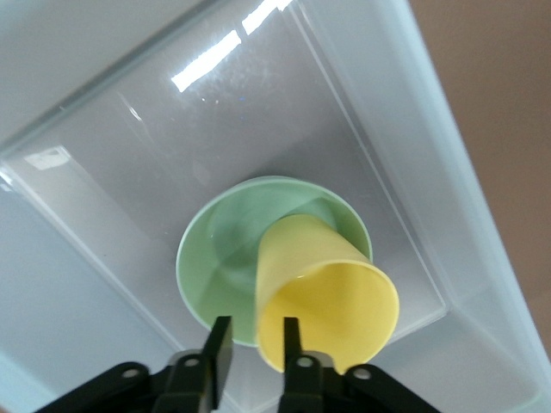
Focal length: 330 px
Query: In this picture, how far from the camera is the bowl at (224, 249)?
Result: Approximately 0.234 m.
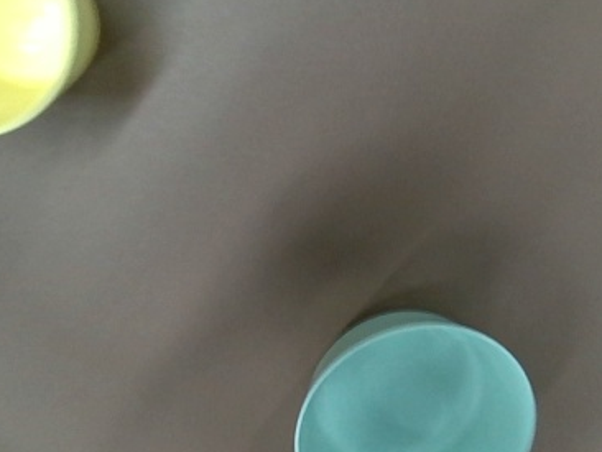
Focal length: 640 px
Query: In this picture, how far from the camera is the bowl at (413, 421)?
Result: Approximately 0.334 m.
